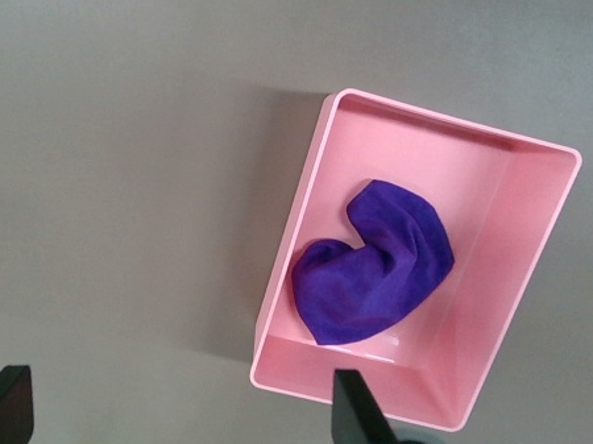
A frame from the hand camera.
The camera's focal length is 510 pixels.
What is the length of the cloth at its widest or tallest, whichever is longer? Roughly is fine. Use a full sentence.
The maximum extent of the cloth is roughly 201 mm.
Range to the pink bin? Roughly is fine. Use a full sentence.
Along the camera's viewing axis, the pink bin is 515 mm out.
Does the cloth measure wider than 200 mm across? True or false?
False
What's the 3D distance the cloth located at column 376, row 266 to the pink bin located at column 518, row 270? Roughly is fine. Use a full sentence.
The distance from the cloth to the pink bin is 140 mm.
